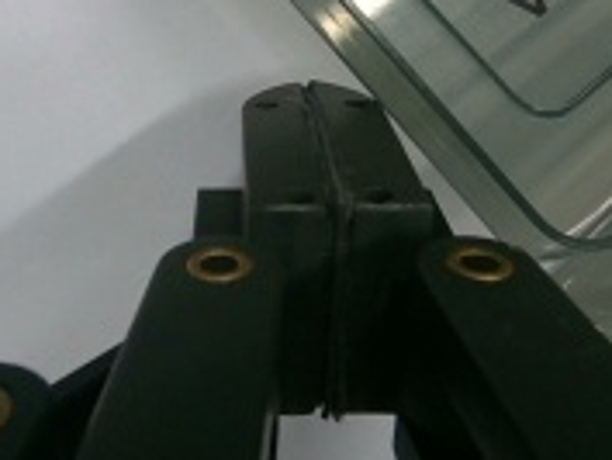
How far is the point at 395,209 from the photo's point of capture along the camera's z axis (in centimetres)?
7.8

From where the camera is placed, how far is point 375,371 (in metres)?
0.09

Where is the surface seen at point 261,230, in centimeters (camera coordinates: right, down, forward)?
(-0.5, 0.0, 7.9)

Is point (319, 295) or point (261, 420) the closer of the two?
point (261, 420)

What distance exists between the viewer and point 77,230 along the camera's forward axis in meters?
0.10

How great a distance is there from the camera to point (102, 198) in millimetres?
103

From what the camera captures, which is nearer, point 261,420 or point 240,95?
point 261,420

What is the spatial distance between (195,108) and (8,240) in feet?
0.10

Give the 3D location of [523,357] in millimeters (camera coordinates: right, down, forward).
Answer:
(18, 10, 64)

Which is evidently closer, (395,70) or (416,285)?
(416,285)

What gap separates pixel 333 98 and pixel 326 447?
0.158 ft

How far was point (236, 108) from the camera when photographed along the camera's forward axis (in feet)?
0.35

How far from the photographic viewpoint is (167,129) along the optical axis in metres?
0.11

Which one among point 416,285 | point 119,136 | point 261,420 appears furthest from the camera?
point 119,136

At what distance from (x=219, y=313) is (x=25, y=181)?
4.8 centimetres

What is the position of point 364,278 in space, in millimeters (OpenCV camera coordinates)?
(6, 5, 80)

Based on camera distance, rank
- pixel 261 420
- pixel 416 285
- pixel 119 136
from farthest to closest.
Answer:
pixel 119 136, pixel 416 285, pixel 261 420

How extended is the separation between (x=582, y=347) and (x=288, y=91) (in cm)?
6.0

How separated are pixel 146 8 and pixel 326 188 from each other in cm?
4.6

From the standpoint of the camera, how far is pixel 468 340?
65 millimetres

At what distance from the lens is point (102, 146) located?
103 millimetres

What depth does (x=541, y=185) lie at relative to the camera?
0.376ft

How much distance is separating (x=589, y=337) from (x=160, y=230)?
0.192 feet
